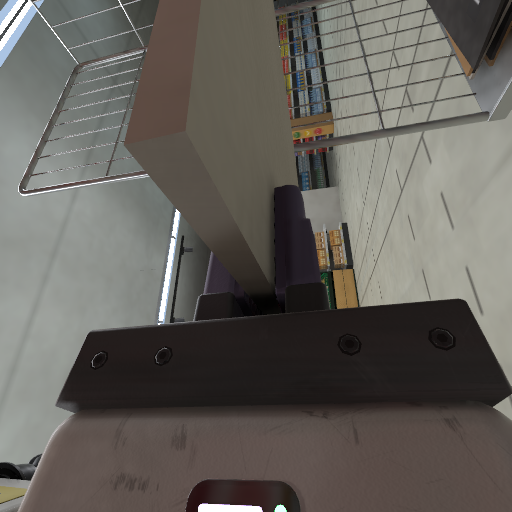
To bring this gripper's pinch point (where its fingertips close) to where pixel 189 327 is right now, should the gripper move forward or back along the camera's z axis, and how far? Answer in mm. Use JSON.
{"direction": "back", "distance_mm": 58}

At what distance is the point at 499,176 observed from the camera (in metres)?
0.966

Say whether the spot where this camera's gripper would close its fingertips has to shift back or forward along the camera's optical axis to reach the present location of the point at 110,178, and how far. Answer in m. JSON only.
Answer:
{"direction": "forward", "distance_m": 0.830}

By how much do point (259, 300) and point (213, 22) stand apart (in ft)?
0.228

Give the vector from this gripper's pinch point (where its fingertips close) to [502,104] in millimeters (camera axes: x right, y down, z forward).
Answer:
(597, -356, 565)

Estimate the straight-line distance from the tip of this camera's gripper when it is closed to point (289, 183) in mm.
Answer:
143

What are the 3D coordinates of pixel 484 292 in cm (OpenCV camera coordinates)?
(89.9, 14.4, 111.6)

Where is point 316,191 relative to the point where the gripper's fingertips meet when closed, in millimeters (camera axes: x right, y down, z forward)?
(1436, -1523, 6637)

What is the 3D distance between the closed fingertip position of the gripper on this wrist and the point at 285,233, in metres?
0.036

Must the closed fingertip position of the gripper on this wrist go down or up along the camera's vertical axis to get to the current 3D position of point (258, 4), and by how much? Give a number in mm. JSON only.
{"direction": "up", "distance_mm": 127}

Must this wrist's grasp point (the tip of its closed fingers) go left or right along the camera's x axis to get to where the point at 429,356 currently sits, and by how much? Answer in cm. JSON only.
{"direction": "right", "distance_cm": 2.7}

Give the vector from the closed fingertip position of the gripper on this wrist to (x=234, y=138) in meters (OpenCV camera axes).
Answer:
(-0.011, -0.008, -0.073)

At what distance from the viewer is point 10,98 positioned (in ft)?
9.568

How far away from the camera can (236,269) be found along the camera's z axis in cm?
6.8

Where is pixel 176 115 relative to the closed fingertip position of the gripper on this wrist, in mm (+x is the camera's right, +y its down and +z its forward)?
(-17, -1, -96)

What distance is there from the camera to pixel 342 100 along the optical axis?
456.8cm

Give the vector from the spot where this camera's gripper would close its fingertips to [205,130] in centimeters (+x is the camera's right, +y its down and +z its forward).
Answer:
(-1.4, -0.2, -9.1)

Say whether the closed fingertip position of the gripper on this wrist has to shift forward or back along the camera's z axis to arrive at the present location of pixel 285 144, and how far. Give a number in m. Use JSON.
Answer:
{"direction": "forward", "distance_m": 0.149}

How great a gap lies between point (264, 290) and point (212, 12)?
6.3cm

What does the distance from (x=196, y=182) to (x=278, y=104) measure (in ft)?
0.774
